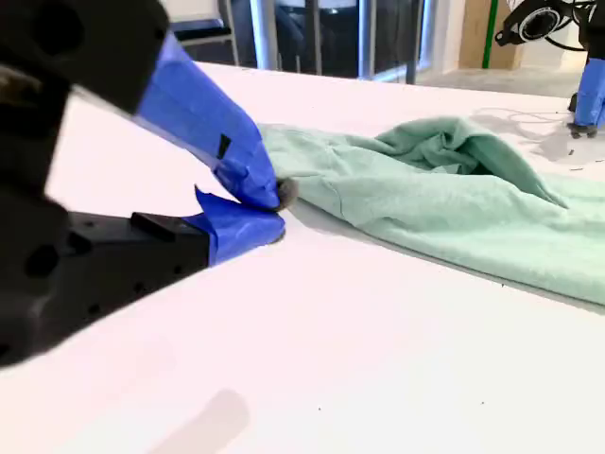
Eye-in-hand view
Question: Let me check the distance from the spot at pixel <321, 267> to the spot at pixel <382, 70>.
a) 2.60 meters
b) 5.35 meters
Answer: a)

Question: What's the straight distance from the spot at pixel <447, 38> over to the spot at pixel <402, 60>?
a) 0.40 meters
b) 0.61 meters
Answer: a)

Question: Work out how far the spot at pixel <588, 220> is from the spot at pixel <434, 34>.
a) 2.90 meters
b) 5.74 meters
Answer: a)

Question: How far is the spot at pixel <447, 38> from where the picture was taken?
a) 4.16 meters
b) 6.42 meters
c) 2.70 meters
Answer: c)

Question: what is distance of the spot at pixel <382, 70> to the camera
a) 1.71 meters
b) 2.55 meters
Answer: b)

